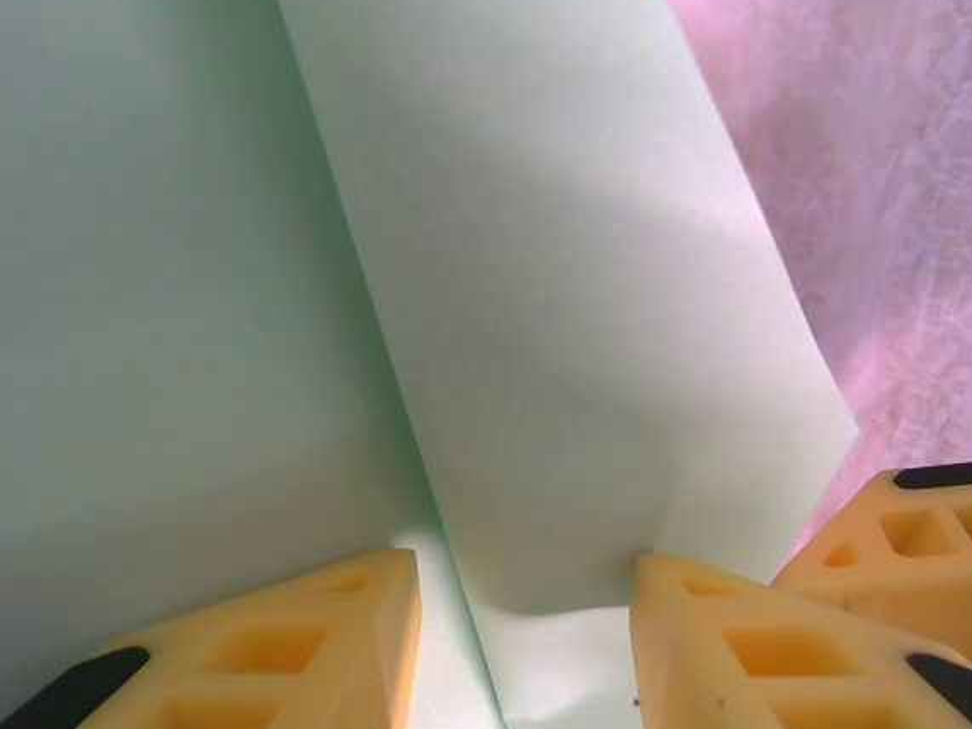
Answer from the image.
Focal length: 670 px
**Question:** Determine whether the paper located at (548, 264) is within 2.3 cm of the end-effector fingertips. (yes/no)
**Answer:** no

